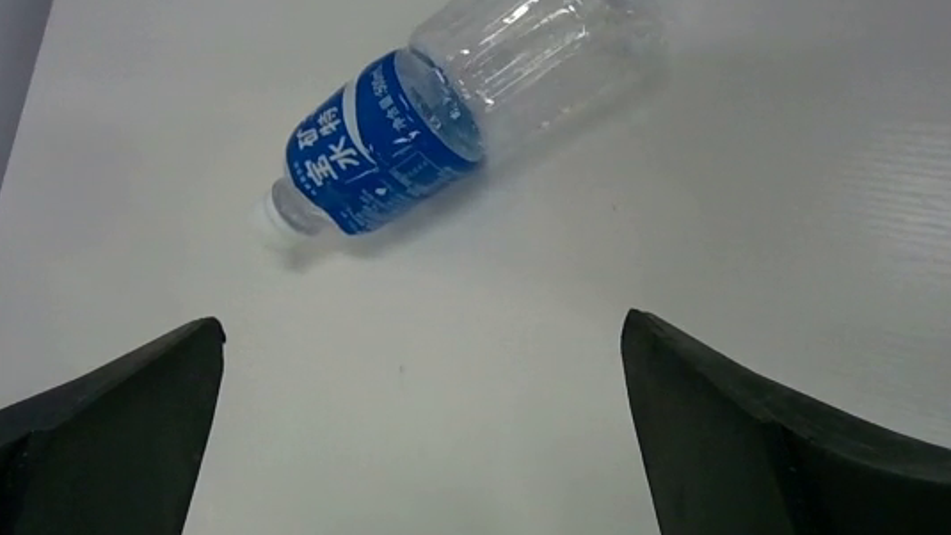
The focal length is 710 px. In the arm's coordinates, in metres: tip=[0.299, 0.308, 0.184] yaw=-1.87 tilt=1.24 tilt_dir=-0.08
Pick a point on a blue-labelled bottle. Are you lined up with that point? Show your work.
Blue-labelled bottle: pixel (555, 34)
Where the gripper would land, going straight down: (644, 391)
Gap right in the image ≈ -0.020 m
Gap up in the image ≈ 0.158 m
Image right, in the arm's axes = (cos(yaw), sin(yaw)) = (cos(-1.87), sin(-1.87)) = (-0.295, -0.956)
Image up, in the arm's axes = (-sin(yaw), cos(yaw)) = (0.956, -0.295)
Move = gap right × image right + gap up × image up = -0.020 × (-0.295, -0.956) + 0.158 × (0.956, -0.295) = (0.157, -0.027) m
New position = tip + move = (0.299, 0.308) + (0.157, -0.027) = (0.456, 0.281) m
Distance to move = √(0.157² + (-0.027)²) = 0.159 m
Lined up (within 0.02 m)? 0.159 ≥ 0.02, so no
